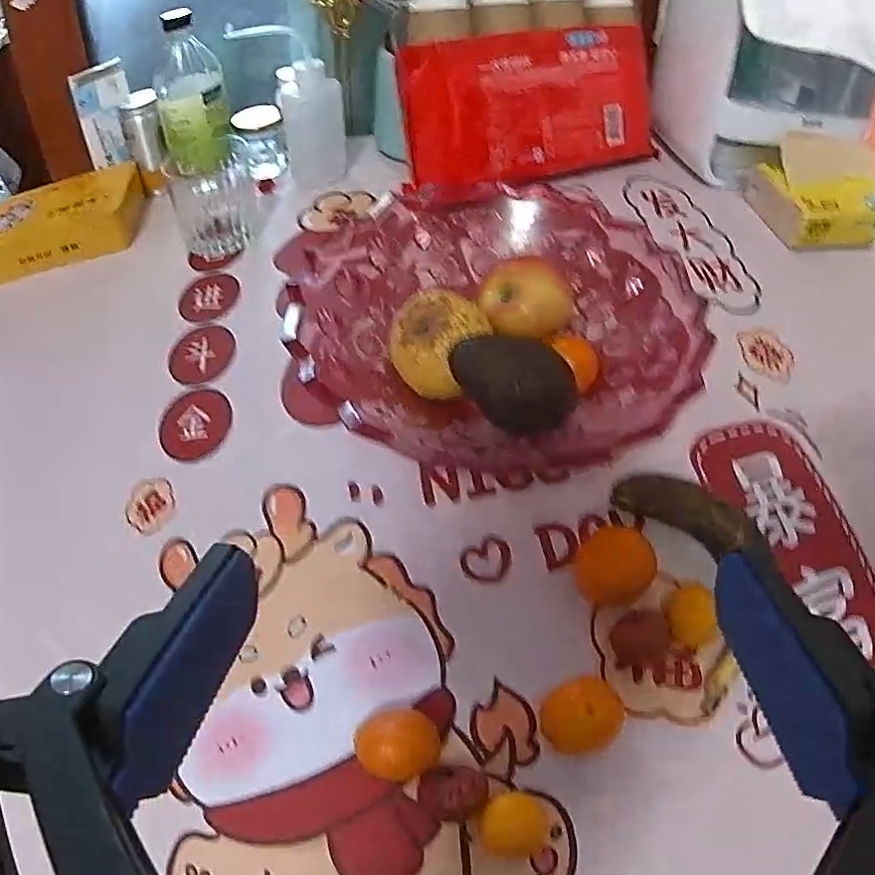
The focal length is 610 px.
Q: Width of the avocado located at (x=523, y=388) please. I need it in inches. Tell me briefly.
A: The avocado located at (x=523, y=388) is roughly 2.7 inches across.
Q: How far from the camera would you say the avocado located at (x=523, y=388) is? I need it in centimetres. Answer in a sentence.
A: In this image, the depth of the avocado located at (x=523, y=388) is roughly 34.3 centimetres.
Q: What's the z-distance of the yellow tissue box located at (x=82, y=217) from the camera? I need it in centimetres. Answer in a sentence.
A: The yellow tissue box located at (x=82, y=217) has a depth from the camera of 48.5 centimetres.
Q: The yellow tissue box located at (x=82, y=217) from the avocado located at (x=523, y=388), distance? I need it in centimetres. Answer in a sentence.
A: A straight line from the yellow tissue box located at (x=82, y=217) to the avocado located at (x=523, y=388) would be 46.2 centimetres long.
